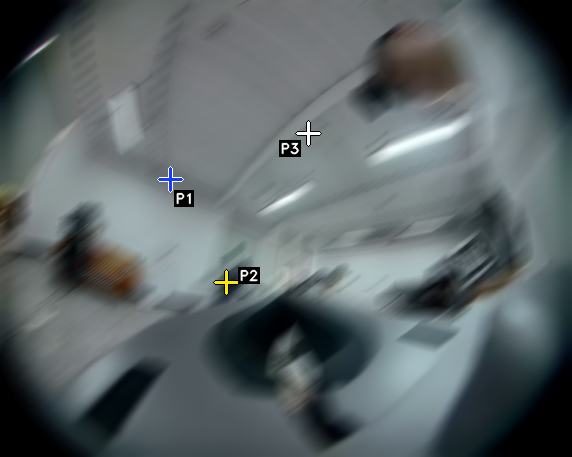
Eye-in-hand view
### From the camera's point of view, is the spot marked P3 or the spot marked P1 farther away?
the spot marked P1

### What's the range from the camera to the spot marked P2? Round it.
approximately 8 feet

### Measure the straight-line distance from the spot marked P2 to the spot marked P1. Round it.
approximately 9 feet

